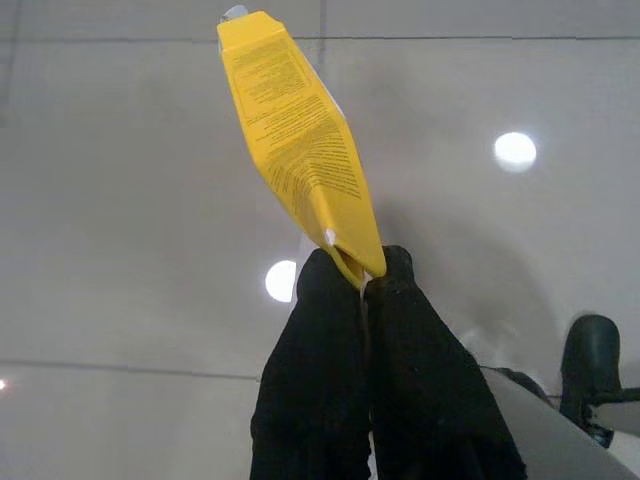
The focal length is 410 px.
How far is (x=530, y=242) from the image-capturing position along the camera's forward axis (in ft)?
1.93

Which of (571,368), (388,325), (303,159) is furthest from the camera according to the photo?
(571,368)

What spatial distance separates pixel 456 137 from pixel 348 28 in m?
0.25

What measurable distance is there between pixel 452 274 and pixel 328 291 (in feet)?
1.81

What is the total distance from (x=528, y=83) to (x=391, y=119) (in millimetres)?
216

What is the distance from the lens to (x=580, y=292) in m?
0.58

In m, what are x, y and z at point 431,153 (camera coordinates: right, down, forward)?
(0.166, -0.132, 0.613)

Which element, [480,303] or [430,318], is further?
[480,303]

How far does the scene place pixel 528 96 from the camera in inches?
24.06

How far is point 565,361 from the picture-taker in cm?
56.9

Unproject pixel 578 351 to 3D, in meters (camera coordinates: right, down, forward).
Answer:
(0.358, 0.154, 0.559)

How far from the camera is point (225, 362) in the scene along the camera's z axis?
1.989 feet

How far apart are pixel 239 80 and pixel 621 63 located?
69.5 centimetres

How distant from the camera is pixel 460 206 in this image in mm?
602

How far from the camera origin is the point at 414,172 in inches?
24.11

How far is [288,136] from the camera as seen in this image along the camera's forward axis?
0.13 m

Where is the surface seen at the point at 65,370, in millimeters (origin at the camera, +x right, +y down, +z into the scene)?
(-403, 204, 633)

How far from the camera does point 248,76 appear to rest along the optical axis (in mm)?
156

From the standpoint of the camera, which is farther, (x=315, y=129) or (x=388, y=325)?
(x=315, y=129)

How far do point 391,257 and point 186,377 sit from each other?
60.0 cm

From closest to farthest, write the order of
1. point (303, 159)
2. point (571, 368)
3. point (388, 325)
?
1. point (388, 325)
2. point (303, 159)
3. point (571, 368)

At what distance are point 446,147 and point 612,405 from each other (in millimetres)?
408
